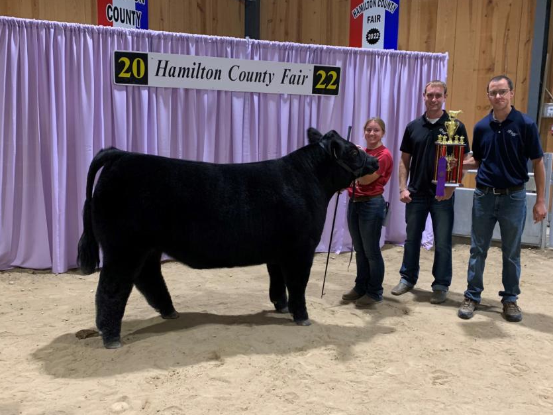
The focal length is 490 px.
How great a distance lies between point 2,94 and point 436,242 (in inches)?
152

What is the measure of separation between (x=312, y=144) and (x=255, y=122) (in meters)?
2.00

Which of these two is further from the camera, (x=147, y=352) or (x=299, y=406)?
(x=147, y=352)

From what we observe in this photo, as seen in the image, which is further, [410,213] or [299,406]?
[410,213]

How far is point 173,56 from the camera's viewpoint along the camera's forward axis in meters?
4.66

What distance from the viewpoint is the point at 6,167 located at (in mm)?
4384

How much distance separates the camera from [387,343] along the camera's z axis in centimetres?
310

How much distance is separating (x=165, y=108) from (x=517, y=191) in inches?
125

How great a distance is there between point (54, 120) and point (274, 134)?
2128mm

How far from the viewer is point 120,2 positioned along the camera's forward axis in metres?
6.81

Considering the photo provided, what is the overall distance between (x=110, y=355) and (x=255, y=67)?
3.19 meters

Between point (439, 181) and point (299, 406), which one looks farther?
point (439, 181)

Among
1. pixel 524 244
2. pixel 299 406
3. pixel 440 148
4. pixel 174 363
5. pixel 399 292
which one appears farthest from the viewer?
pixel 524 244

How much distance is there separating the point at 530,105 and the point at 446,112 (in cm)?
307

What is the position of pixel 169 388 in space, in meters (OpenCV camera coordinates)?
(-0.54, 0.91, 2.50)

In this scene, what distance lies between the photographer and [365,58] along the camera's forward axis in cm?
550

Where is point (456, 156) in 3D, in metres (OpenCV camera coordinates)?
(1.25, -0.35, 3.43)

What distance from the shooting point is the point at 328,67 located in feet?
17.4

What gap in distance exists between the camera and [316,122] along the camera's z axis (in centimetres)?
542

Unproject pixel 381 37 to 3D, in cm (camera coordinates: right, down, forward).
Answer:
(158, -255, 741)

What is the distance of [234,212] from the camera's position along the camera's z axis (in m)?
2.93

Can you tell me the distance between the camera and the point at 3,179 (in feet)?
14.4

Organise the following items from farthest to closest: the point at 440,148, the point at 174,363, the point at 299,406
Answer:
1. the point at 440,148
2. the point at 174,363
3. the point at 299,406
